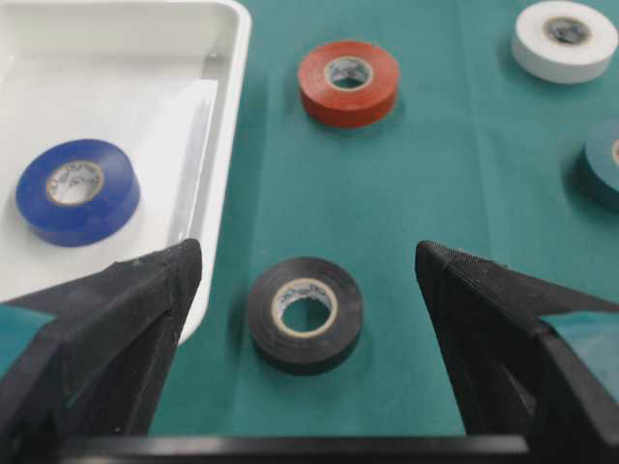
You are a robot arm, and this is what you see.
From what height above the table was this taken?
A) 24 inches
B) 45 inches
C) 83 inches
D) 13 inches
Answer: D
